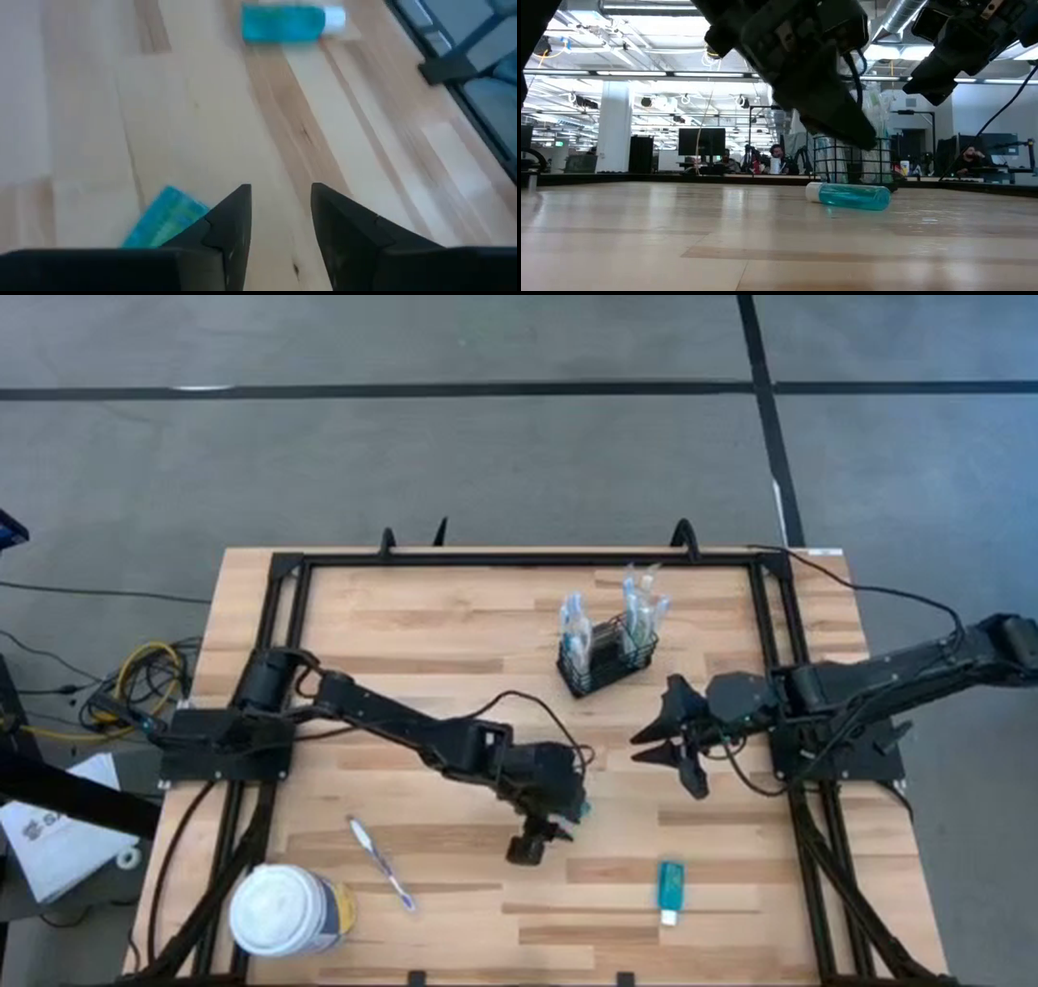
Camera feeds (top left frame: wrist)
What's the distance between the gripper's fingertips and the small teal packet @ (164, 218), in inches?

3.0 inches

